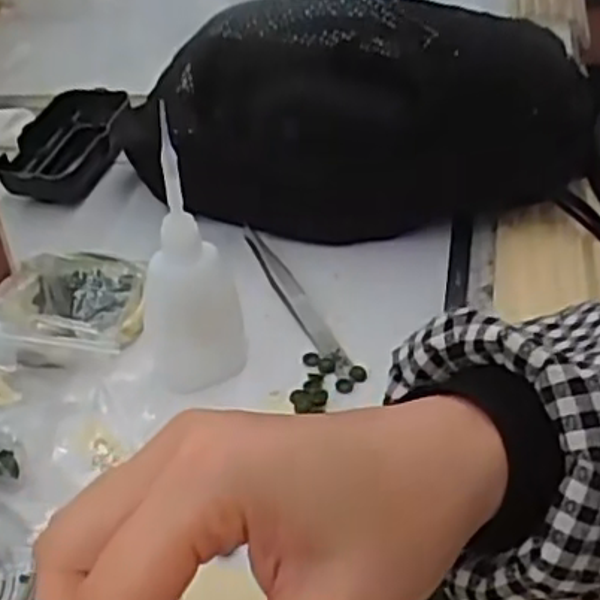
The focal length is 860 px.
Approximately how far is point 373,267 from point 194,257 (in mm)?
137

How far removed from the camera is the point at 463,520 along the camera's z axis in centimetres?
22.4

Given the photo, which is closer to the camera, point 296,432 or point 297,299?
point 296,432

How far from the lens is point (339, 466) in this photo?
211 millimetres

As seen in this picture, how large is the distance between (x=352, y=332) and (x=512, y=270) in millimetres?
94

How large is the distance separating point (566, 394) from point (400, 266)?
9.05 inches

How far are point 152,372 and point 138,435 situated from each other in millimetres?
36

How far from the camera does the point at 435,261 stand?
0.459m

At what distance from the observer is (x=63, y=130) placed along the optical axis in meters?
0.585

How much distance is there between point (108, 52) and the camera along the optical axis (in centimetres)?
82.1

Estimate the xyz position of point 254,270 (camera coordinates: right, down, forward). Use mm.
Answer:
(-24, -14, 449)

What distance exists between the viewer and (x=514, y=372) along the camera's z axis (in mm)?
257

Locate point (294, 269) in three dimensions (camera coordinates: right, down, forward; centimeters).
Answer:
(-0.3, -1.6, 46.0)

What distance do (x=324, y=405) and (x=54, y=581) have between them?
0.181 meters

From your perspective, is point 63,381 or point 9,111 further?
point 9,111

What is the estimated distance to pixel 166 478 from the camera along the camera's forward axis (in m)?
0.202

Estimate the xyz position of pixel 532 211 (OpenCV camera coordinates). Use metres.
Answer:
(0.129, -0.048, 0.486)

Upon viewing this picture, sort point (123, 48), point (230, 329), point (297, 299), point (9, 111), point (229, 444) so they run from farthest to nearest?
point (123, 48), point (9, 111), point (297, 299), point (230, 329), point (229, 444)

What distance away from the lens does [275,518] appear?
0.203 m

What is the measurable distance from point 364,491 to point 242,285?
0.236m

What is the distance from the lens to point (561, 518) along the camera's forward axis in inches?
9.31

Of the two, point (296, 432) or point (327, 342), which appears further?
point (327, 342)

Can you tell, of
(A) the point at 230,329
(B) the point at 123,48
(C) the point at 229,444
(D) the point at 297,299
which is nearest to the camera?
(C) the point at 229,444
